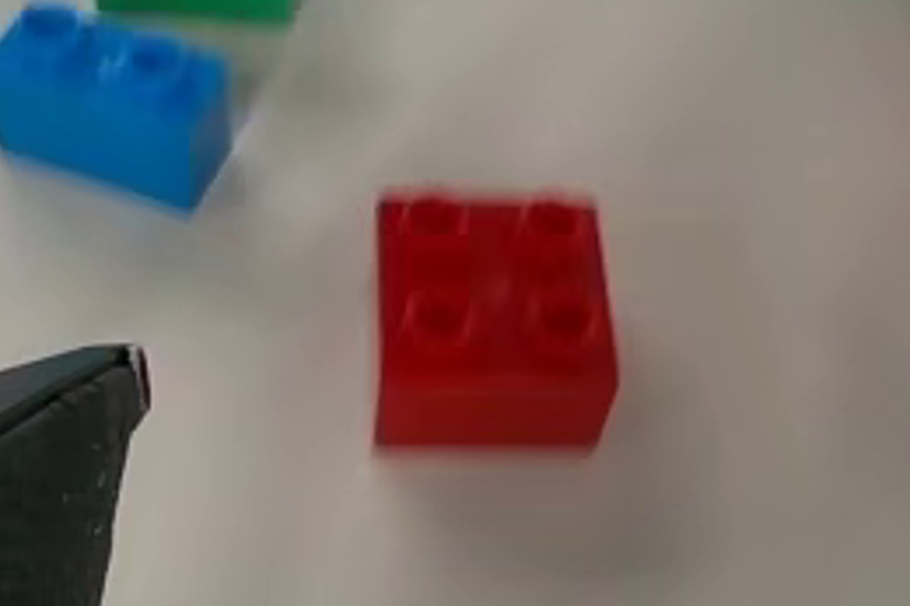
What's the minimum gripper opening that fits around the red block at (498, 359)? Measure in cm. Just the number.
3.1
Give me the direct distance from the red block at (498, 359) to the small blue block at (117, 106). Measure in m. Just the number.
0.068
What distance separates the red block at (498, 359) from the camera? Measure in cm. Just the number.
18.4
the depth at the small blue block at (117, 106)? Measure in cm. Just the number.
20.0
